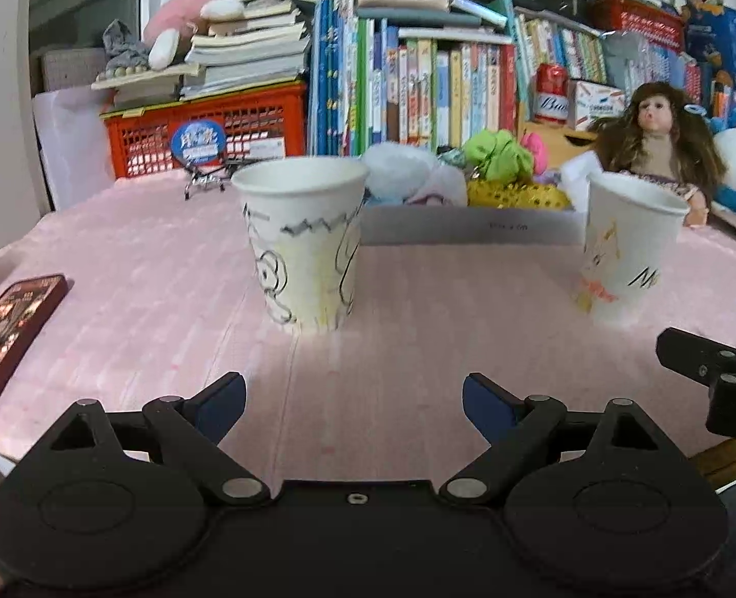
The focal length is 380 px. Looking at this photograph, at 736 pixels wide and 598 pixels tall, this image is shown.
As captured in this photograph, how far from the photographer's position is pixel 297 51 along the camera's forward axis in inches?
19.54

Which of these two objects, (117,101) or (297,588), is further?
(117,101)

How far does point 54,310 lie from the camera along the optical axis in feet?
0.77

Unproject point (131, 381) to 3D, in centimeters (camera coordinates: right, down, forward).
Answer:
(-13.0, 4.7, 17.9)

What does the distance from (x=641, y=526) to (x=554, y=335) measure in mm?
191

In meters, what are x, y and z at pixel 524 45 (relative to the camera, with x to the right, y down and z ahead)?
(0.295, -0.466, 0.554)

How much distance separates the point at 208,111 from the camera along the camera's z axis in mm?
543

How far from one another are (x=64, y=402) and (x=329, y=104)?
0.57 metres

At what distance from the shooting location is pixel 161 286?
265mm

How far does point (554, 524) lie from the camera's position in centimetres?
4.8

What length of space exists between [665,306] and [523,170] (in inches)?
7.55

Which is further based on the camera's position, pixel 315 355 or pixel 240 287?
pixel 240 287

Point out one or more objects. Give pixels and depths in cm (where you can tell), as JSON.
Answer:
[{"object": "phone", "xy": [1, 341]}, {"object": "shallow grey box", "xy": [467, 226], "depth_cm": 31.7}, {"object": "red crate", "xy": [206, 131], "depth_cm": 56.6}, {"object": "drawn-on paper cup", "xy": [303, 241], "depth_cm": 18.5}]

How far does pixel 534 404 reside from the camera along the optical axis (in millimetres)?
98

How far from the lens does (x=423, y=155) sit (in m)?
0.36

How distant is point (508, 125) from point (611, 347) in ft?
1.74

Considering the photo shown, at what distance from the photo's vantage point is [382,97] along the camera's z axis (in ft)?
1.94

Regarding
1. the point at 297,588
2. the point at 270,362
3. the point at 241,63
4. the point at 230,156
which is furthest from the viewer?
the point at 230,156
